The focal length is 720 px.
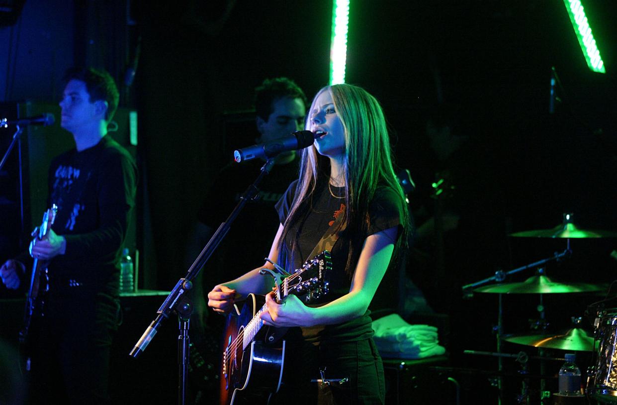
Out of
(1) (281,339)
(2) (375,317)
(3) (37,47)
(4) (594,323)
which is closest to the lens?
(1) (281,339)

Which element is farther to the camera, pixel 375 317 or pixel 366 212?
pixel 375 317

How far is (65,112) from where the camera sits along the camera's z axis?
411 centimetres

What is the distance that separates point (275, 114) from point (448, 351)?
187 centimetres

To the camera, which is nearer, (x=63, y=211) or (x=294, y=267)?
(x=294, y=267)

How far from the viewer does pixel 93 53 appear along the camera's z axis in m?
5.79

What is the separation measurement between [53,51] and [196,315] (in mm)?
2764

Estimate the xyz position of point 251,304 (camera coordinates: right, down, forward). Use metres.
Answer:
(-0.22, 0.39, 2.74)

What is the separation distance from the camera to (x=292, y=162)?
165 inches

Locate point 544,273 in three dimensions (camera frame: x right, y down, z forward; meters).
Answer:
(1.31, 0.39, 4.01)

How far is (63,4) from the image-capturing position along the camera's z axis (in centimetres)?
570

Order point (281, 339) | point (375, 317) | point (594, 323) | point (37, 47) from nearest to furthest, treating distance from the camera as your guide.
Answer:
point (281, 339) → point (594, 323) → point (375, 317) → point (37, 47)

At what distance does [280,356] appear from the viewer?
2.43m

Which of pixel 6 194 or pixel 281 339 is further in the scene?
pixel 6 194

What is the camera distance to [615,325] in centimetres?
315

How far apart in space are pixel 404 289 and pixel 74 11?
3.39 meters

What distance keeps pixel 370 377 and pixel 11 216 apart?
10.3ft

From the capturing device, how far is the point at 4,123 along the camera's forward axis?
4.03 meters

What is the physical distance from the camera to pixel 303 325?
2.25m

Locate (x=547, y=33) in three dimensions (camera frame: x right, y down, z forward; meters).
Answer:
(1.77, -1.25, 5.33)

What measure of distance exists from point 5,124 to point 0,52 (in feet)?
5.32

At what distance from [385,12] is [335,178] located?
3.24 meters

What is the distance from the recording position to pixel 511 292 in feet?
12.8
